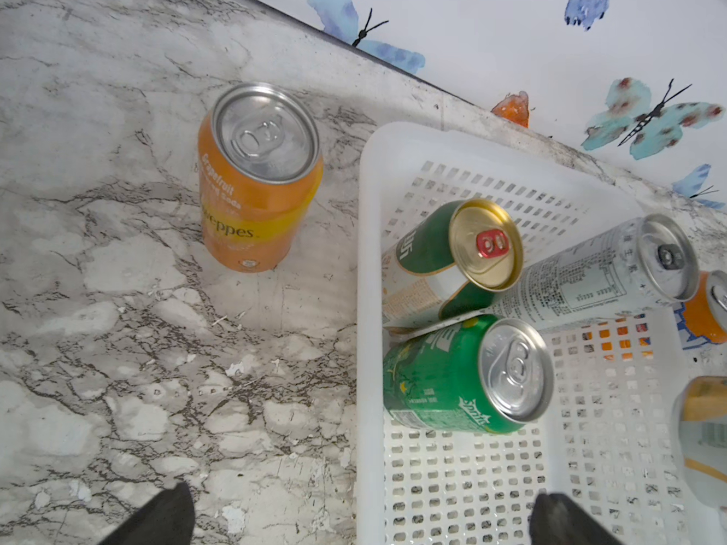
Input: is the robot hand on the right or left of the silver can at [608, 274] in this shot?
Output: left
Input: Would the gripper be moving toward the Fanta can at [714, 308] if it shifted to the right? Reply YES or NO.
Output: YES.
